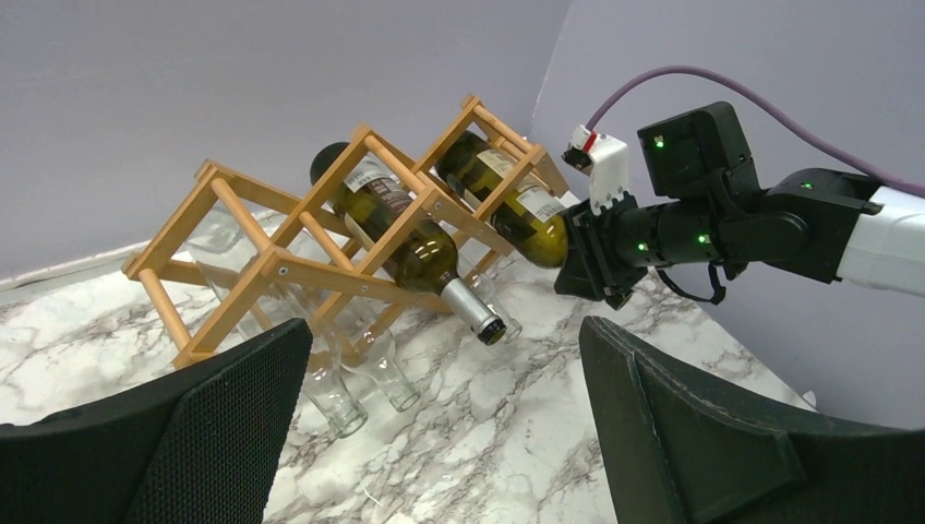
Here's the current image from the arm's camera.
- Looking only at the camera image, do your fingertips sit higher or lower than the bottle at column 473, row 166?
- In the camera image, the fingertips appear lower than the bottle at column 473, row 166.
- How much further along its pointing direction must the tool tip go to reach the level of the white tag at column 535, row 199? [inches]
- Still 12.8 in.
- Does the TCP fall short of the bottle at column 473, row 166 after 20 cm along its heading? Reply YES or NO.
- YES
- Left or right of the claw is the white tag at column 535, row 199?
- Should be right.
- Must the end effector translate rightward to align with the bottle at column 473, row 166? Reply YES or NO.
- YES
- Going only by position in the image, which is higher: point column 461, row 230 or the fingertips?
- In the image, point column 461, row 230 appears higher than the fingertips.
